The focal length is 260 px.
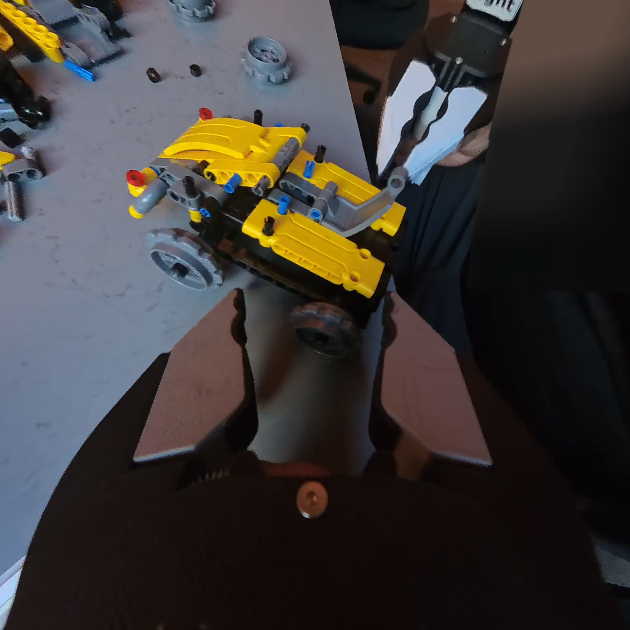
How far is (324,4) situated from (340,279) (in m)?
0.317

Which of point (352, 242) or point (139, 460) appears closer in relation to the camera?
point (139, 460)

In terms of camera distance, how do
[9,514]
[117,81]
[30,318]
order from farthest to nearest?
[117,81], [30,318], [9,514]

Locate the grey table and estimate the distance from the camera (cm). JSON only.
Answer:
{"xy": [85, 324], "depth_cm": 13.5}

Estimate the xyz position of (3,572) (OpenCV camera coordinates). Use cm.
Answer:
(-12.2, 10.0, 10.3)

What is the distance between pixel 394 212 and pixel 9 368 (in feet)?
0.671

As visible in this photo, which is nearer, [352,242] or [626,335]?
[352,242]

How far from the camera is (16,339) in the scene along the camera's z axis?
0.127 m

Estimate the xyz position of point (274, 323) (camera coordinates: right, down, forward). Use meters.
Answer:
(-0.024, 0.005, 0.157)

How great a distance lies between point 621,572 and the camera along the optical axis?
32.5 cm

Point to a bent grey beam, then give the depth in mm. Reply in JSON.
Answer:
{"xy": [371, 208], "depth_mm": 132}

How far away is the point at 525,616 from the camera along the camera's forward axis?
38mm

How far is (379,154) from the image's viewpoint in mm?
197

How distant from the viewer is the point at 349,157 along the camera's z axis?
20.7 cm

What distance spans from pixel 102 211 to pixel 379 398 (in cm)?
18.3

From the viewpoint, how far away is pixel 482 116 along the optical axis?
19.6cm

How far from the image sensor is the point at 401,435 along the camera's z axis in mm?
65

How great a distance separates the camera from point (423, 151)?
0.189 meters

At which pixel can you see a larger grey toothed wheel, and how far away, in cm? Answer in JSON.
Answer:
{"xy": [184, 259], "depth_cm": 12.3}

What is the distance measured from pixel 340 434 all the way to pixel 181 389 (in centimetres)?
9.7

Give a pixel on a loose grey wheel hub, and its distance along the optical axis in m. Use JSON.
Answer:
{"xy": [265, 61], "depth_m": 0.204}
